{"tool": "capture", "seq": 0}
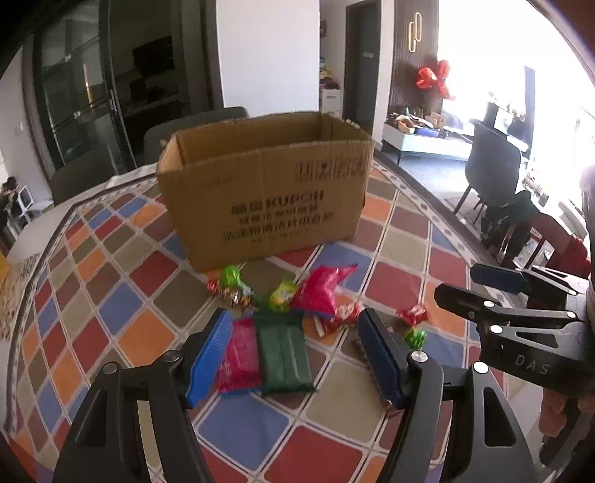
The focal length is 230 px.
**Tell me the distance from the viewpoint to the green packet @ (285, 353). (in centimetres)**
19.7 cm

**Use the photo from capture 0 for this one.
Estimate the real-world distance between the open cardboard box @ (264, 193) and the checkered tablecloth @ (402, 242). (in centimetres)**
21.9 cm

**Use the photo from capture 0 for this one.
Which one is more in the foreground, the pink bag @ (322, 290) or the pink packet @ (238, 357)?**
the pink packet

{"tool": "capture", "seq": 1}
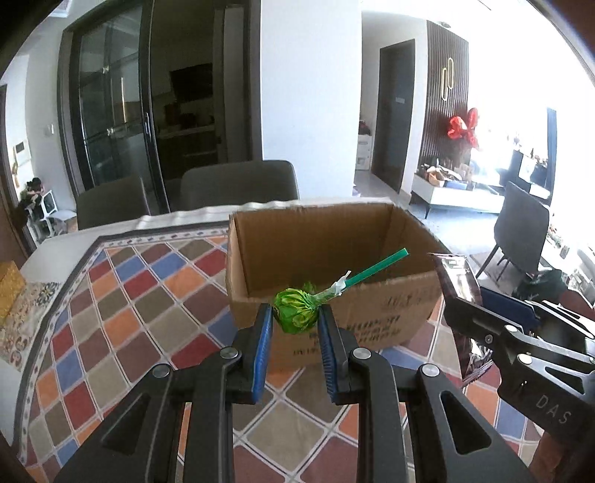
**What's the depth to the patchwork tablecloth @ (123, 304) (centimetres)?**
33.1 cm

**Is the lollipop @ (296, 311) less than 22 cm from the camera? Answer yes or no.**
yes

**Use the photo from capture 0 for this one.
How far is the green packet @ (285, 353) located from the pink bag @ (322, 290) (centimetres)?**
7.3 cm

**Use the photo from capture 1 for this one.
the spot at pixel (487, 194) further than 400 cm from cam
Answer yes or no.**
no

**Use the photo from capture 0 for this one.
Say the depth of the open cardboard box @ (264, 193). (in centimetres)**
22.4 cm

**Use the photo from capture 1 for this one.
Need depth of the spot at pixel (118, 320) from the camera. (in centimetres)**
30.1 cm

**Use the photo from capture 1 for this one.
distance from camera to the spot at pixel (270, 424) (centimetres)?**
20.4 cm

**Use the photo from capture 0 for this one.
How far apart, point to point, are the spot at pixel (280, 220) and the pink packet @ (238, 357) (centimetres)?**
15.2 cm

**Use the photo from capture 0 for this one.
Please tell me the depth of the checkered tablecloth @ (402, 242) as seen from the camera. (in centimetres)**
31.9 cm

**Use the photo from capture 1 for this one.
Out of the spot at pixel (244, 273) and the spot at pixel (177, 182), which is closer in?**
the spot at pixel (244, 273)

